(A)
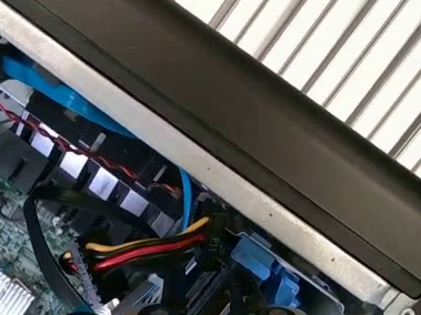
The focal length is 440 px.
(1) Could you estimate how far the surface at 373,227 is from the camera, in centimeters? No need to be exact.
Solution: 16
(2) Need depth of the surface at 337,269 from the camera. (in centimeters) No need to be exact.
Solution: 16
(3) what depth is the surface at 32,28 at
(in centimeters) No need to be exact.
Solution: 16
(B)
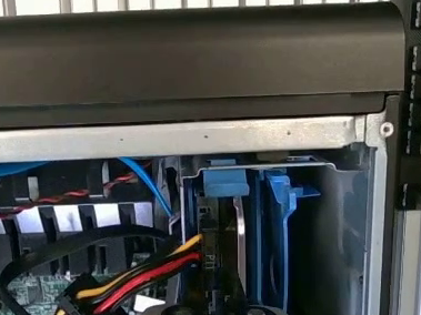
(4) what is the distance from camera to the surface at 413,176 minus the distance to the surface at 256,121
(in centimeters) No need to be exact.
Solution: 17
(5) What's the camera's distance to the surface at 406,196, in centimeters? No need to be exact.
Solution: 32
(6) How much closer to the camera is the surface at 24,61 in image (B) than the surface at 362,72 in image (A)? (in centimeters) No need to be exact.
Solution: 20
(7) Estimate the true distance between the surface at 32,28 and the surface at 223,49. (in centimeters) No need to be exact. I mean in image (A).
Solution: 7
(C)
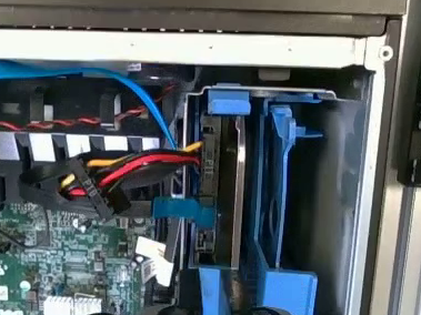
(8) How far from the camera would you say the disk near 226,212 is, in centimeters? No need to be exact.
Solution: 19
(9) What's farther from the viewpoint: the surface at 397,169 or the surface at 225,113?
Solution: surface at 397,169
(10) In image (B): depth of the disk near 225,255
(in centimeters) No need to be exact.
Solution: 18
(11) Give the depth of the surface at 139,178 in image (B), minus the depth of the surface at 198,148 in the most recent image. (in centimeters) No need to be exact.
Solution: 4
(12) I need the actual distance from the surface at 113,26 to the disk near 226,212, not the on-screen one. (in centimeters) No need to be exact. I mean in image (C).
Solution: 9
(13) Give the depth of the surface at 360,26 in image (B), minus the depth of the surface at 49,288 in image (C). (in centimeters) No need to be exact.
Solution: -18
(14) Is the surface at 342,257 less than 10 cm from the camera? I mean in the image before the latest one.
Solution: no
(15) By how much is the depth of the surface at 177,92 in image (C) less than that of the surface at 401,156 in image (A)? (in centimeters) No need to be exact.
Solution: 11
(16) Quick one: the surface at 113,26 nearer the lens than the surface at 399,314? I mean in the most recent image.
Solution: yes
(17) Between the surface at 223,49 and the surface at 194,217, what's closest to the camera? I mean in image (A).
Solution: surface at 223,49
